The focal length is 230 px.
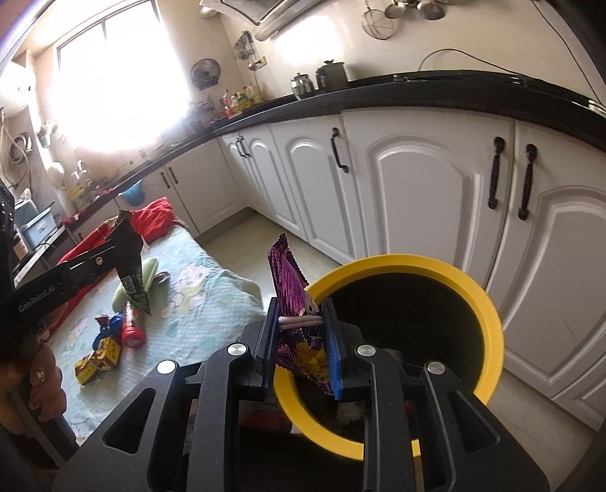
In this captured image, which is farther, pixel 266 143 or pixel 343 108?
pixel 266 143

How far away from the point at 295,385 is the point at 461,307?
9.04 inches

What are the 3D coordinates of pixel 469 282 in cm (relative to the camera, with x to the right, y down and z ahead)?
(21.4, 4.3, 23.7)

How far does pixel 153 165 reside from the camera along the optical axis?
4.063ft

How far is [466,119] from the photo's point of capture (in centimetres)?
25.6

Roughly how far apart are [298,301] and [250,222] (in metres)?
1.65

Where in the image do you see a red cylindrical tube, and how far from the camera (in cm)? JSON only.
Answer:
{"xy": [133, 326], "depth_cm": 25.3}

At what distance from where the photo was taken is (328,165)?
0.64m

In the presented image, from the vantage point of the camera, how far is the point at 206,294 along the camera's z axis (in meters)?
0.30

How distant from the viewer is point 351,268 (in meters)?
0.33

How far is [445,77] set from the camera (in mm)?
550

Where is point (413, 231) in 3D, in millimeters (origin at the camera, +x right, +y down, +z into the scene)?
(270, -40, 511)

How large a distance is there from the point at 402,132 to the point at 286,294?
422 millimetres

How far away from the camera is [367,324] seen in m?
0.38

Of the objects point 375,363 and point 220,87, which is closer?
point 375,363

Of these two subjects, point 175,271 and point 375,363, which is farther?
point 175,271

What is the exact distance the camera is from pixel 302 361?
0.10 metres

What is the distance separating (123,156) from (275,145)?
1.61 meters
